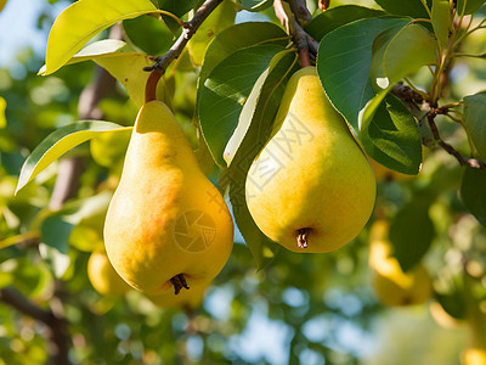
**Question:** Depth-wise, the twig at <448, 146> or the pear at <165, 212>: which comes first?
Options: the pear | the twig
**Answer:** the pear

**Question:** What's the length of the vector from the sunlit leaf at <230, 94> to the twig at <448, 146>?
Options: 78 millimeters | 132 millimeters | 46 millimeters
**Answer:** 132 millimeters

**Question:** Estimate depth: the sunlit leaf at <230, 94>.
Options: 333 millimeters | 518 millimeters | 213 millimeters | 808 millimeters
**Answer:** 518 millimeters

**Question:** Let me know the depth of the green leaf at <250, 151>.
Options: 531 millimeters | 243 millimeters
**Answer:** 531 millimeters

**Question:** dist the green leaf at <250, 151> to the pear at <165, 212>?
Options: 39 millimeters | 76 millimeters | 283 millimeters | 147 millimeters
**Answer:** 76 millimeters

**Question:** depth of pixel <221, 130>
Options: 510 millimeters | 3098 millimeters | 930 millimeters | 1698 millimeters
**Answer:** 510 millimeters

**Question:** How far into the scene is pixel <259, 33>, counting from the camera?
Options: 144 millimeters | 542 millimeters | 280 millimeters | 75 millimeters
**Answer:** 542 millimeters

